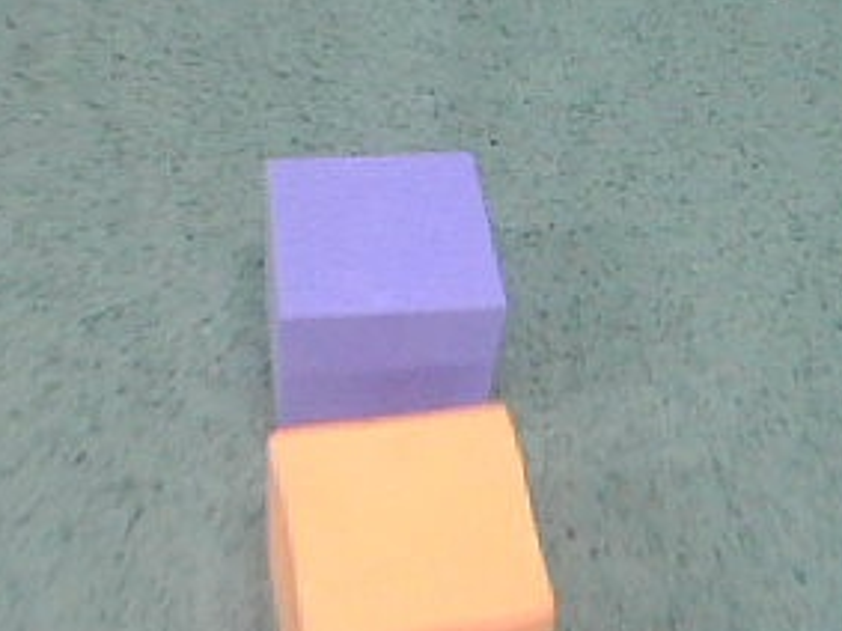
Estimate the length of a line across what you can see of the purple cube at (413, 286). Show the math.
Actual size ≈ 6.0 cm
Opposite edges: (268, 292), (500, 283)
Size in the image = √((500 − 268)² + (292 − 283)²) = 232 px
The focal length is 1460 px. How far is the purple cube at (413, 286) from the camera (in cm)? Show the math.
Depth = focal length × actual size / size in the image = 1460 × 6.0 / 232 = 37.8 cm
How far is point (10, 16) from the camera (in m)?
0.53
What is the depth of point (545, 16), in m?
0.55
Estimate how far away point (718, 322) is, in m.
0.46
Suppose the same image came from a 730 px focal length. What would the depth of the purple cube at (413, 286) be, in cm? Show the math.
Depth = focal length × actual size / size in the image = 730 × 6.0 / 232 = 18.9 cm
